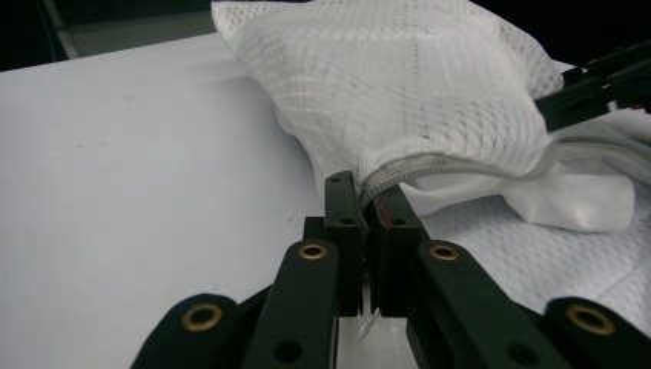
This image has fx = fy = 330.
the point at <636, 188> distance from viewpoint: 8.5 inches.
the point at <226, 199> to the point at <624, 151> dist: 10.0 inches.
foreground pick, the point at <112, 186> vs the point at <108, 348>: The point at <108, 348>.
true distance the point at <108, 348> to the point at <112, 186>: 4.1 inches.
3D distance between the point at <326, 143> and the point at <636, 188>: 8.2 inches.
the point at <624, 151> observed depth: 8.4 inches.
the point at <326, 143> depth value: 6.4 inches.
